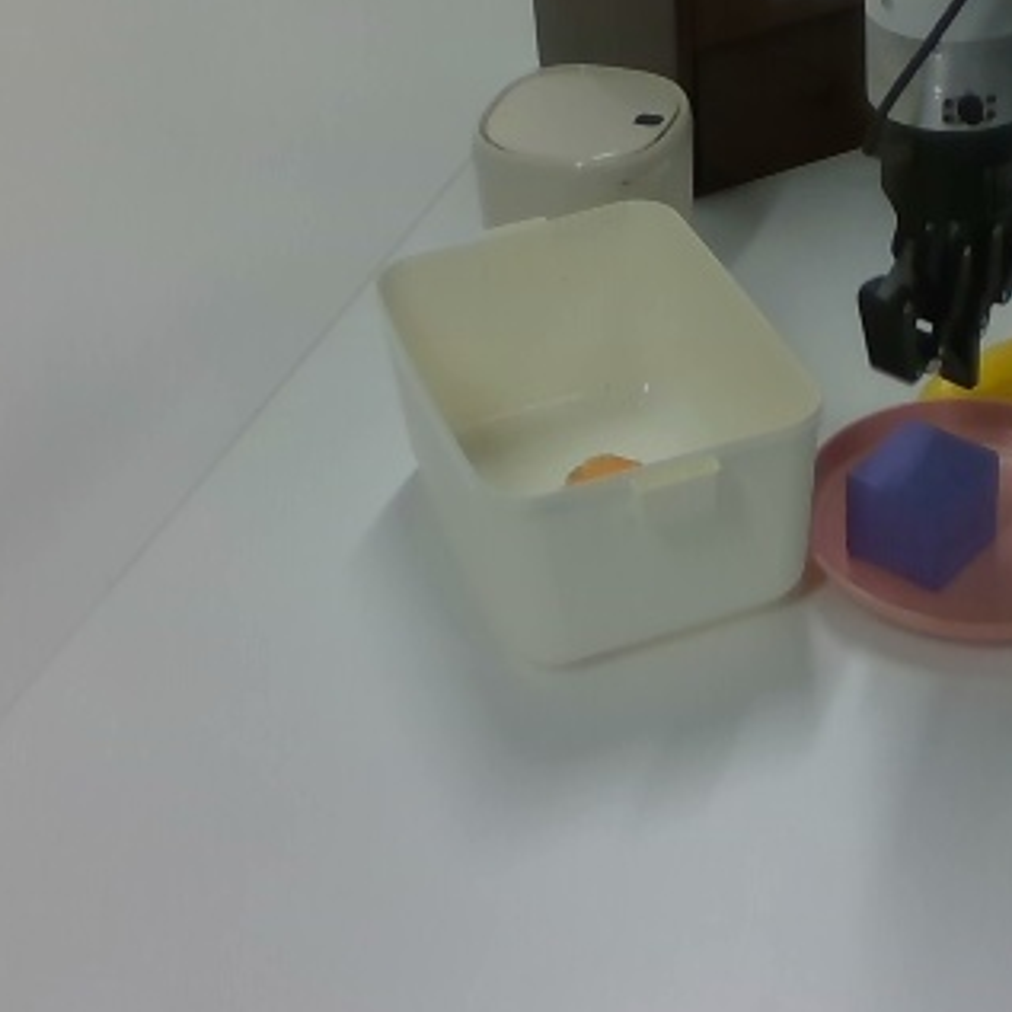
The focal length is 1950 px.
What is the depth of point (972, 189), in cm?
94.2
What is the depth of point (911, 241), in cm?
97.1
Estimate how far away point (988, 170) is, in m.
0.936
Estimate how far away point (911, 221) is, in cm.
96.3
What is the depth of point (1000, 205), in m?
0.951
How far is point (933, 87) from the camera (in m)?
0.905
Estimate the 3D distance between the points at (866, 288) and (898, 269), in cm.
1.8
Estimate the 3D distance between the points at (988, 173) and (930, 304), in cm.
9.6
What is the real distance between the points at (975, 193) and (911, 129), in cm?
4.6
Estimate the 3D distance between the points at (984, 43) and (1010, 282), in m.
0.184
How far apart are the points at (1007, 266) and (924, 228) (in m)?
0.091
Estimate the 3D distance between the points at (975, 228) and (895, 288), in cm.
5.7
